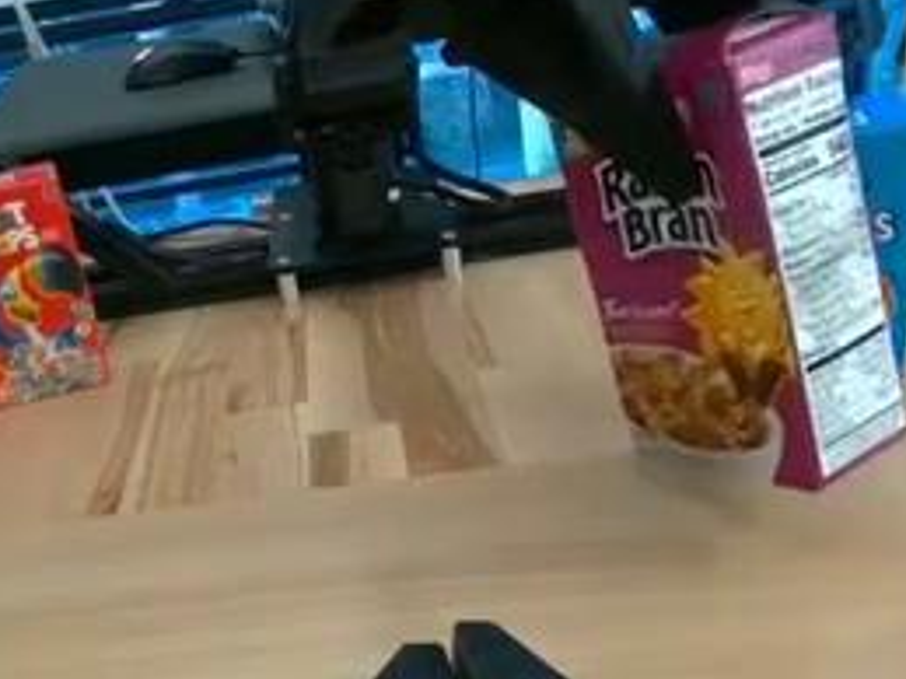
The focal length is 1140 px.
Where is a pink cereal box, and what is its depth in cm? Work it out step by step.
Pixel: (736, 281)
Edge pixels: (597, 288), (869, 236)
Size in pixels = √((869 - 597)² + (288 - 236)²) = 277 px
Actual size ≈ 7.7 cm
Distance = focal length × actual size / size in pixels = 1140 × 7.7 / 277 = 31.7 cm
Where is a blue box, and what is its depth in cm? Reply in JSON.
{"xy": [886, 120], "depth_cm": 43.3}
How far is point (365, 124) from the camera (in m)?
0.719
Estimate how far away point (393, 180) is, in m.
0.740
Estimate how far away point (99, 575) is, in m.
0.378
